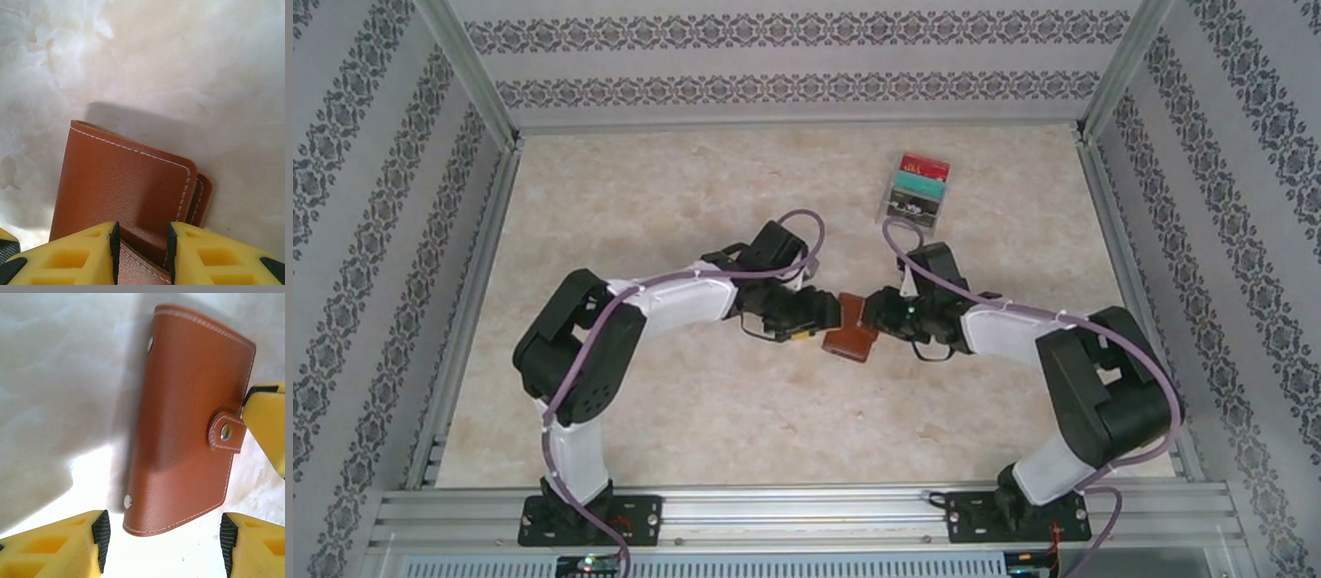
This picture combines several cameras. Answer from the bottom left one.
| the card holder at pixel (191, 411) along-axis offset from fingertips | 36 mm |
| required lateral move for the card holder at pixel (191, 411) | right |
